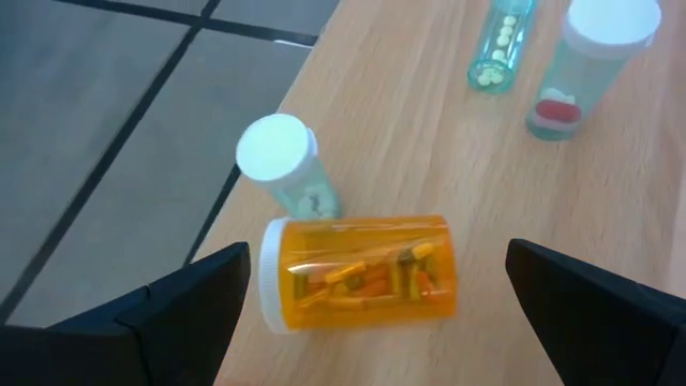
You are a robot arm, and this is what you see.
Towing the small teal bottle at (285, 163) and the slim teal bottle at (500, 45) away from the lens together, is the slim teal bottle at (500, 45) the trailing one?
no
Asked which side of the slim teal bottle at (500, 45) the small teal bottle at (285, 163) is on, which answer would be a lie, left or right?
right
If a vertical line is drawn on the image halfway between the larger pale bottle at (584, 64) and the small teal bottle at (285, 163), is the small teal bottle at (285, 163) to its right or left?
left
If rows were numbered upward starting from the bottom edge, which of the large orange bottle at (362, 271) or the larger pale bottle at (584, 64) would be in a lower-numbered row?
the large orange bottle
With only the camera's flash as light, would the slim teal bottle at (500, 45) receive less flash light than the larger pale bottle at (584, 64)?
yes
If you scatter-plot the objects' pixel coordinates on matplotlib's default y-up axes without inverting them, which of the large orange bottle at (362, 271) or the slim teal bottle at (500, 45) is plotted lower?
the slim teal bottle
